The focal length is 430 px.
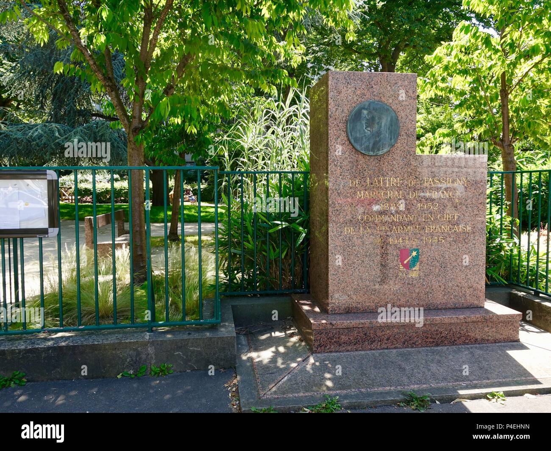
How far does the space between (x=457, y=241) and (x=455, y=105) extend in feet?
13.5

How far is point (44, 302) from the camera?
467 centimetres

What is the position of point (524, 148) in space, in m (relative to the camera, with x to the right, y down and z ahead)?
(11.52, -3.57, 20.08)

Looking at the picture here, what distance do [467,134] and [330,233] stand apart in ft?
18.2

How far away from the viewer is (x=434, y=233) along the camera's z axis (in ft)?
16.0

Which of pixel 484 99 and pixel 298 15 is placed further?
pixel 484 99

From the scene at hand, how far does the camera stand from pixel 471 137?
30.3ft

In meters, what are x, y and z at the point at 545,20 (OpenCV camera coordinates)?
(3.93, -2.98, 6.32)

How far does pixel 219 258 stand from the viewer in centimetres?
616

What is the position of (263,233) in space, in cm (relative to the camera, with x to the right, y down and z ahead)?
(-16, 11, 585)

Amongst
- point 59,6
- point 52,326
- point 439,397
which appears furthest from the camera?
point 59,6

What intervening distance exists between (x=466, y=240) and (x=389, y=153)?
1.35 metres

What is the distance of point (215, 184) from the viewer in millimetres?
4191

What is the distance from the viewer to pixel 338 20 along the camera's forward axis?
823 cm

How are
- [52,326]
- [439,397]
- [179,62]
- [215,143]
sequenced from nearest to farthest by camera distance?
[439,397]
[52,326]
[179,62]
[215,143]

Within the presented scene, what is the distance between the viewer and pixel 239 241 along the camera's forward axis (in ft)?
19.9

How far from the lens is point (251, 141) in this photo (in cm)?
659

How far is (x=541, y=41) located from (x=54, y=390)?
739cm

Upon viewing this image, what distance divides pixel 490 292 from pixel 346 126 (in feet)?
10.2

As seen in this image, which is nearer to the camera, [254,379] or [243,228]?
[254,379]

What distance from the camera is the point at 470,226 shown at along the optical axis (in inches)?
196

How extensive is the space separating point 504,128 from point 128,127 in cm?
601
